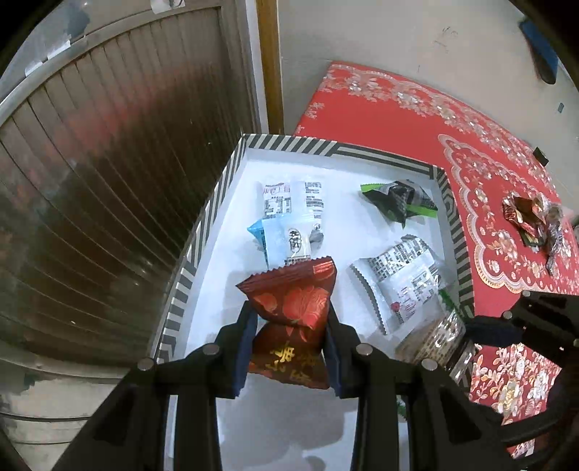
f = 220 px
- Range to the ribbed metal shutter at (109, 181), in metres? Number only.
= 0.202
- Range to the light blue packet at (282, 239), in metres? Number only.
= 0.148
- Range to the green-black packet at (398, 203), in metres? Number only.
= 0.170
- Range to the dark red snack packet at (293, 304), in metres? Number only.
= 0.097
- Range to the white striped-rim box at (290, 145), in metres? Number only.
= 0.211
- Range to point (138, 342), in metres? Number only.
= 0.304
